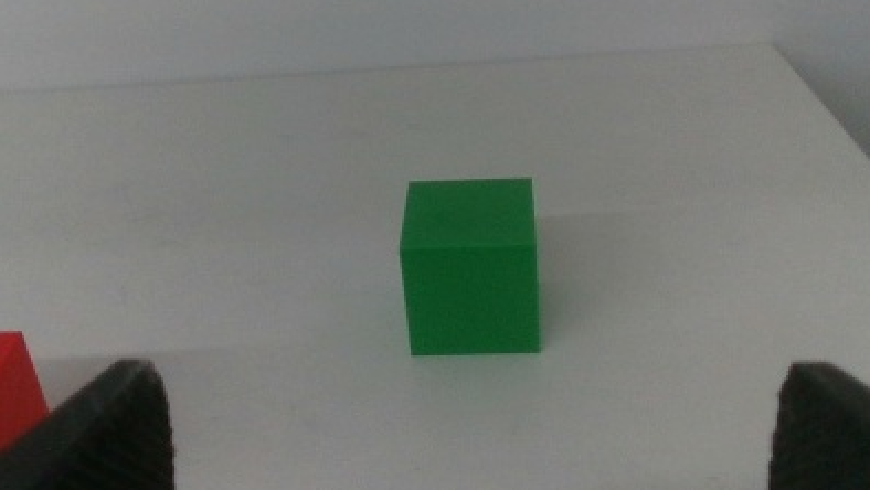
the green cube at pixel [469, 219] est. width:
0.05 metres
the green cube at pixel [469, 219] z distance from camera:
0.38 metres
